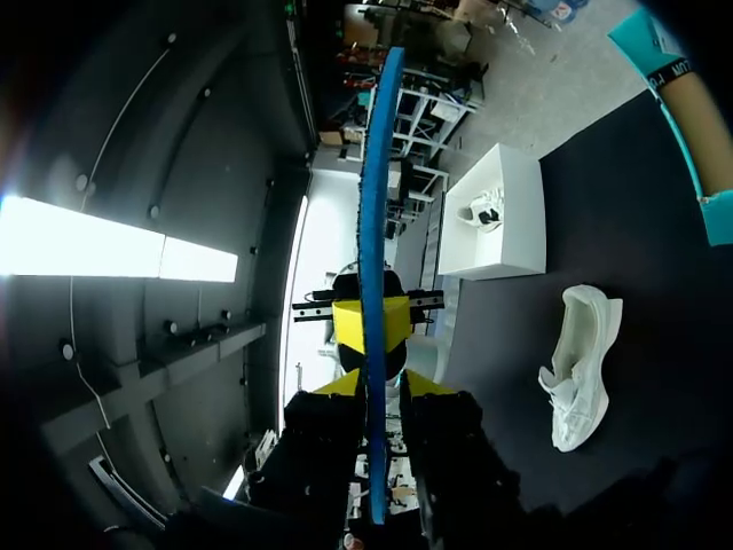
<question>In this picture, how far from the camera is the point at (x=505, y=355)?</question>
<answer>574mm</answer>
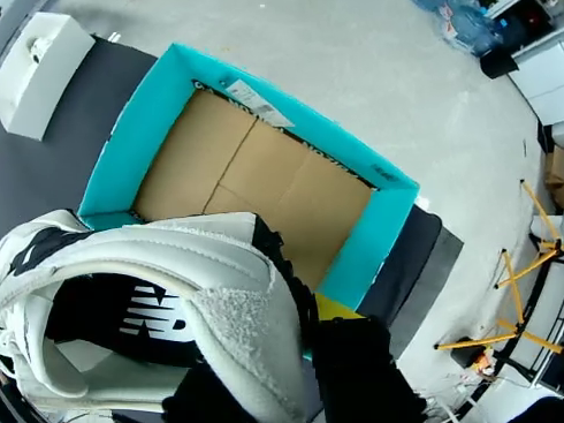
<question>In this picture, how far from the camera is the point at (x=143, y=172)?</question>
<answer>394mm</answer>
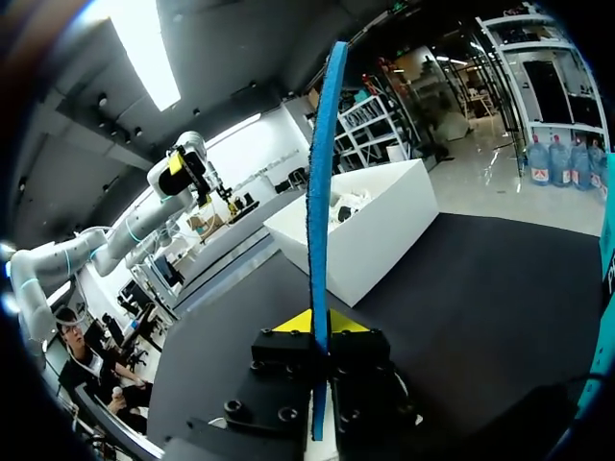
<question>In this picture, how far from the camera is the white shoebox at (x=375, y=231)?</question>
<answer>326mm</answer>
